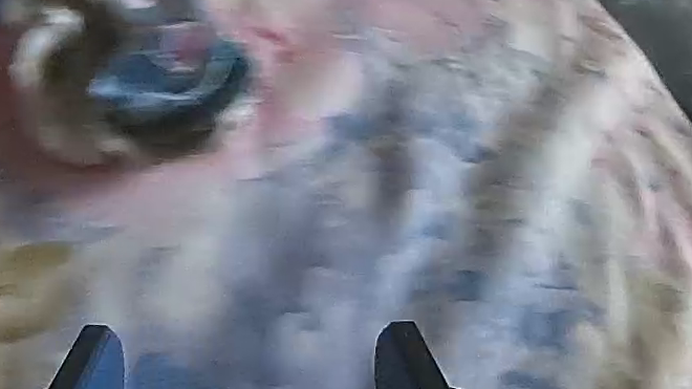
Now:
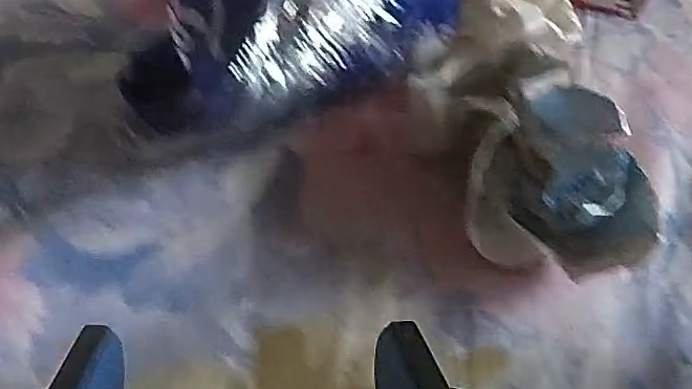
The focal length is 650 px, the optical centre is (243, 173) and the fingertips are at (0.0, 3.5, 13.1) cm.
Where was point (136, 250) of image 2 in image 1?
out of view
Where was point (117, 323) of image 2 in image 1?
out of view
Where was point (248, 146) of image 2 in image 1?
out of view
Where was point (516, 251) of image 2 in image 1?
[87, 147]
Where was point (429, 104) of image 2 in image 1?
[11, 21]
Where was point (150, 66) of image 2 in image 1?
out of view
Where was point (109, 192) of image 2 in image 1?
out of view
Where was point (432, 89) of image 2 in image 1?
[18, 7]
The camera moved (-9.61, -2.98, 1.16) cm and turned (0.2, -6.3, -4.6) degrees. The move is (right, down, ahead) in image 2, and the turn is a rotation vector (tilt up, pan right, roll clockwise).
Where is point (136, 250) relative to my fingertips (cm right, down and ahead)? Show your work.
Same point in image 1: out of view, so can't triangulate
Depth: about 15.4 cm
Right of the camera = (x - centre x) * depth / focal length = (136 - 243) * 15.4 / 650 = -2.5 cm
Down from the camera = (y - centre y) * depth / focal length = (250 - 173) * 15.4 / 650 = 1.8 cm
From the fingertips = (right, down, depth) - fingertips = (-2.5, 1.8, 15.4) - (0.0, 3.5, 13.1) = (-2.5, -1.7, 2.3) cm
Between the fingers? no
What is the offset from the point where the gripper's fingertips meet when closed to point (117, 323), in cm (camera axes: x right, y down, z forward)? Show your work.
Same point in image 1: out of view, so can't triangulate
Depth: about 14.4 cm
Right of the camera = (x - centre x) * depth / focal length = (117 - 243) * 14.4 / 650 = -2.8 cm
Down from the camera = (y - centre y) * depth / focal length = (323 - 173) * 14.4 / 650 = 3.3 cm
From the fingertips = (right, down, depth) - fingertips = (-2.8, 3.3, 14.4) - (0.0, 3.5, 13.1) = (-2.8, -0.2, 1.3) cm
Between the fingers? maybe
